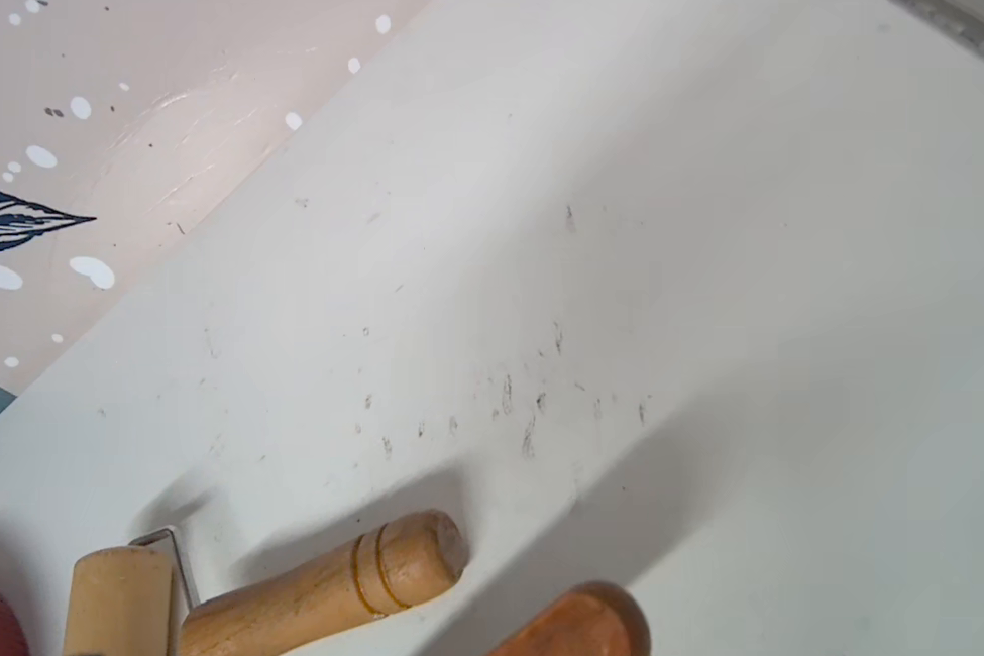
<question>Okay, and how long is the wooden rolling pin at pixel column 390, row 567?
A. 11.7 cm
B. 5.0 cm
C. 7.7 cm
D. 17.8 cm</question>
<answer>A</answer>
